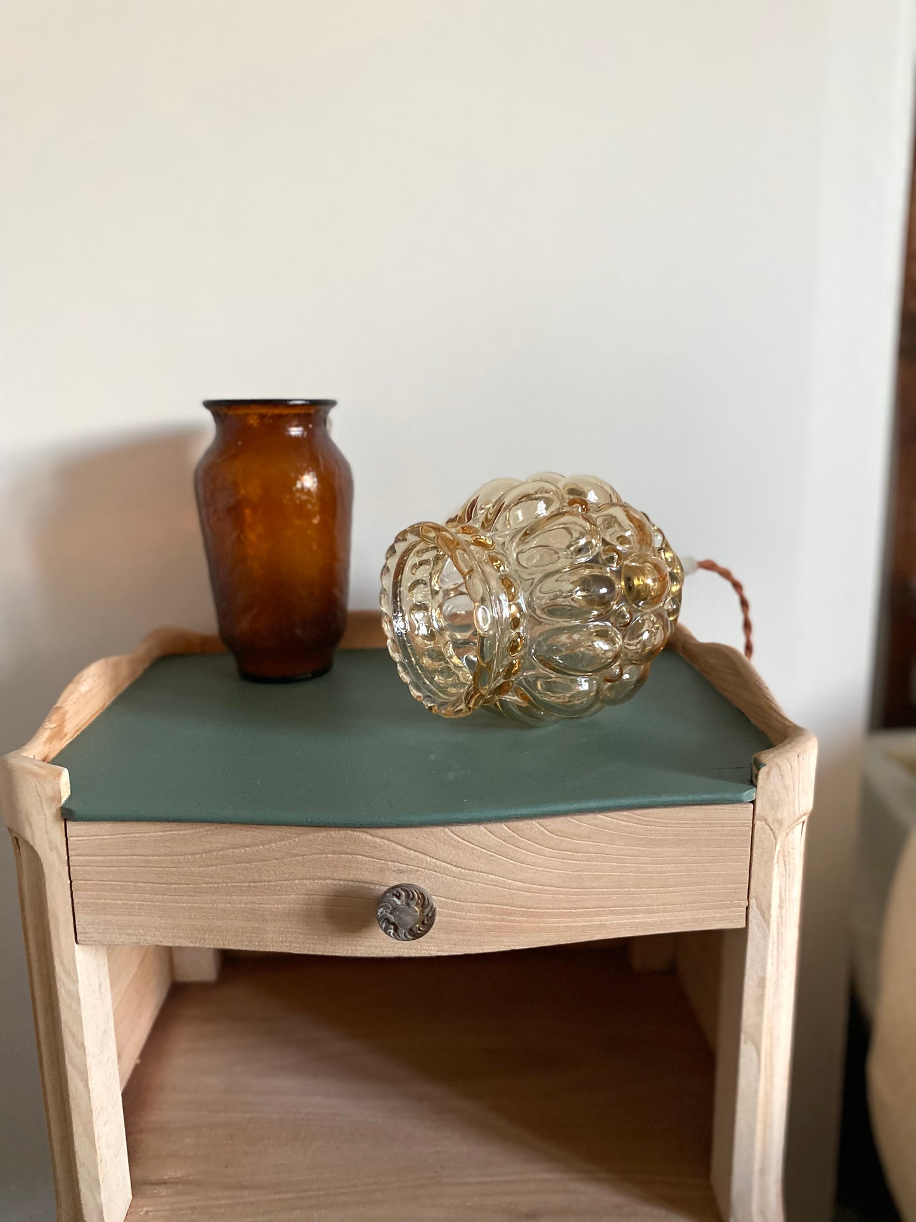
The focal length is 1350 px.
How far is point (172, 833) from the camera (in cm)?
61.0
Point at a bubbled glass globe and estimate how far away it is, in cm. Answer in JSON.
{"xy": [530, 602], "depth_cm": 67.2}
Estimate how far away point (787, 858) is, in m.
0.627
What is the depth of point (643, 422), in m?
0.840
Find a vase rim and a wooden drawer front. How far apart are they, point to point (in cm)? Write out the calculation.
Vase rim: pixel (267, 402), depth ≈ 73.1 cm
Wooden drawer front: pixel (444, 863), depth ≈ 60.9 cm
Offset in the image plane ≈ 24.7 cm
Depth offset = 73.1 − 60.9 = 12.2 cm
Distance = √(offset in the image plane² + depth offset²) = √(24.7² + 12.2²) = 27.5 cm
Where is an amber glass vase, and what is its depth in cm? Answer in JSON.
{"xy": [277, 533], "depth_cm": 75.4}
